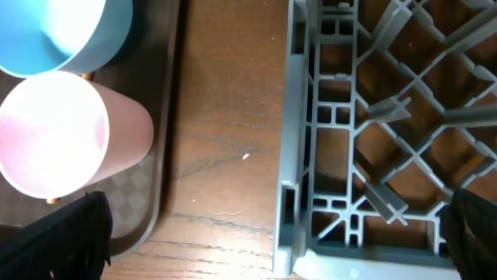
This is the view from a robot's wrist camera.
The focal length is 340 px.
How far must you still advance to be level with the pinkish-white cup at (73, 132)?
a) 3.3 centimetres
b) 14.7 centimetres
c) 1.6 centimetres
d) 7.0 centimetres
b)
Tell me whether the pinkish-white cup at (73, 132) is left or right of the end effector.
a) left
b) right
a)
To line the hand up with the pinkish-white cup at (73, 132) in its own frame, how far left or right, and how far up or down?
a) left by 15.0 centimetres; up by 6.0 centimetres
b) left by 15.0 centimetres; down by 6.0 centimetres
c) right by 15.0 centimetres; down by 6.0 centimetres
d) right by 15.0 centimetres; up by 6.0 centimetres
b)
